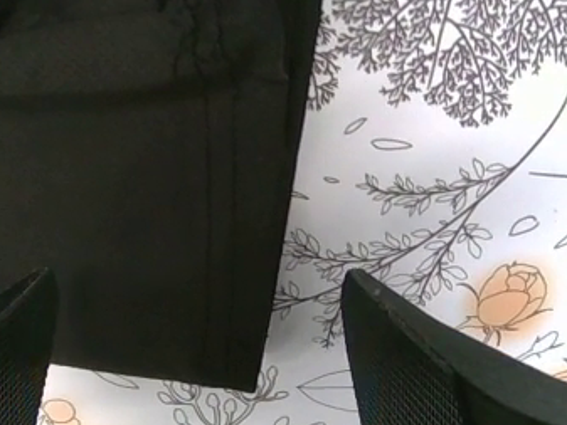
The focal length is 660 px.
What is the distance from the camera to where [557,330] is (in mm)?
179

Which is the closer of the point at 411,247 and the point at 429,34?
the point at 429,34

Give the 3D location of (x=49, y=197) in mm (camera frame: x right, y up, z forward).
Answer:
(-59, 4, 161)

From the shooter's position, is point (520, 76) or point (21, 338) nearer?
point (21, 338)

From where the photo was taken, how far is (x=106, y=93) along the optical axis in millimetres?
150

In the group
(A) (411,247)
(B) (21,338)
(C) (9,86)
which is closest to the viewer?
(B) (21,338)

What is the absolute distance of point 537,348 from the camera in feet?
0.593

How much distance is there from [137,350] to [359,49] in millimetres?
98

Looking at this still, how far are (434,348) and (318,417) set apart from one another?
0.316 ft

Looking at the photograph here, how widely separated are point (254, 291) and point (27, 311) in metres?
0.066

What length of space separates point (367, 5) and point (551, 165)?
0.057 metres

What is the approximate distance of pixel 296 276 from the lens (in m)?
0.172

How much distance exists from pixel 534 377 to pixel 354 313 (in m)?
0.053

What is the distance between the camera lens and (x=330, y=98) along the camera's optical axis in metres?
0.154

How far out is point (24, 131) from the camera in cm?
15.4

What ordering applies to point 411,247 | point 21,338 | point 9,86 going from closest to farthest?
point 21,338 < point 9,86 < point 411,247

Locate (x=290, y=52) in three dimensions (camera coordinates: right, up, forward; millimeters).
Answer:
(1, 36, 149)

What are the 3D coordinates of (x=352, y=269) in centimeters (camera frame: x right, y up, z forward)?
(1.6, -1.4, 16.3)

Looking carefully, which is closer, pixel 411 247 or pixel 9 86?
pixel 9 86

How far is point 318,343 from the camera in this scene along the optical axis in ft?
0.590

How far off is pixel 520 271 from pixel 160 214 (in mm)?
91

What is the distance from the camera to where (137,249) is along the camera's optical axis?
0.167 m

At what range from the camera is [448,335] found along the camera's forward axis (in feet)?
0.355
